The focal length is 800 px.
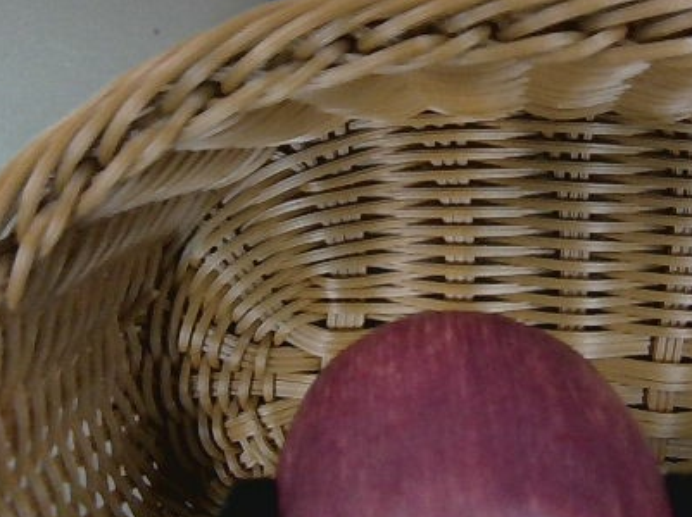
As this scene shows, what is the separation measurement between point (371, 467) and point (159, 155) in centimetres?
7.4

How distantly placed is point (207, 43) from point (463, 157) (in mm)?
90

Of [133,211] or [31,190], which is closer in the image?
[31,190]

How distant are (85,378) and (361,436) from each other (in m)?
0.12

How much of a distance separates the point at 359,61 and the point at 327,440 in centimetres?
7.1

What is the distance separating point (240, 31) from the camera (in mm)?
152

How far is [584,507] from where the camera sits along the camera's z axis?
0.12 meters

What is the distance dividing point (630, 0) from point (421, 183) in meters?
0.09

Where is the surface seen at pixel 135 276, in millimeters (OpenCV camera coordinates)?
(-58, 5, 228)

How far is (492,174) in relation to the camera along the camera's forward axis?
22.1 cm

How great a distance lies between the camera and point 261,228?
0.23 m

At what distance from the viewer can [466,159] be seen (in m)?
0.22

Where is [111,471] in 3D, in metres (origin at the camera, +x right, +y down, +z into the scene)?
(-0.067, 0.061, 0.240)

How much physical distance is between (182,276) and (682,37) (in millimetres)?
150

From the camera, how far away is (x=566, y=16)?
0.488 ft

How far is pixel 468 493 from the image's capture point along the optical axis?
12.3 cm

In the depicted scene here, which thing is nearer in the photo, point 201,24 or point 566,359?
point 566,359

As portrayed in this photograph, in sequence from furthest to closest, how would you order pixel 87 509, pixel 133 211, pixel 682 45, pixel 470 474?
pixel 87 509 → pixel 133 211 → pixel 682 45 → pixel 470 474

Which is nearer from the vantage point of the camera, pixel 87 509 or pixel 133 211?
pixel 133 211

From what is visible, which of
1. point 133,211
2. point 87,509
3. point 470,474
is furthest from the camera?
point 87,509

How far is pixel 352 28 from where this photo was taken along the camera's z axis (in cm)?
15.2

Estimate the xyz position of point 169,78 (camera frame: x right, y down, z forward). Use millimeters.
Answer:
(-33, -34, 155)

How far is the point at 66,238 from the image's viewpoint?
17.6 centimetres
